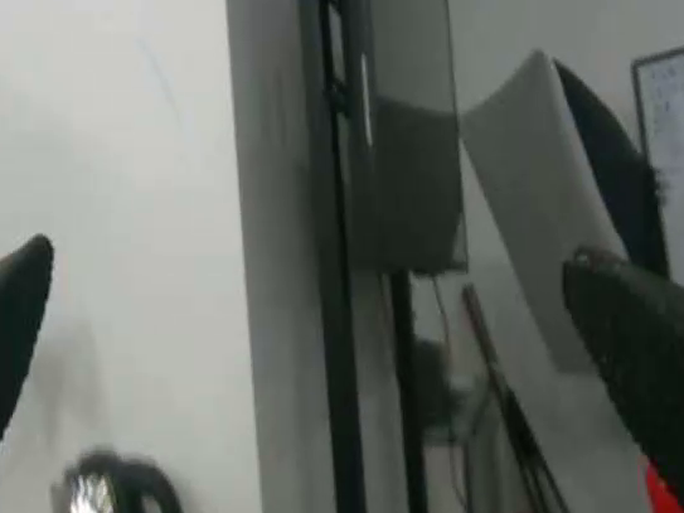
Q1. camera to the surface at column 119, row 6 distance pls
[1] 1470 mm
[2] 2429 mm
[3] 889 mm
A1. 3

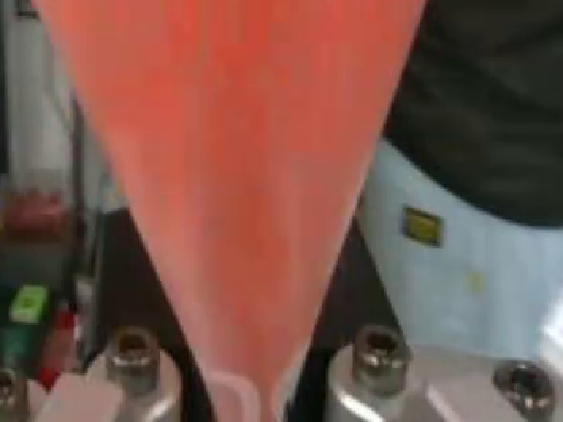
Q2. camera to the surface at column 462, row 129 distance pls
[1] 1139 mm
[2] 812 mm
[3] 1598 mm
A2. 2

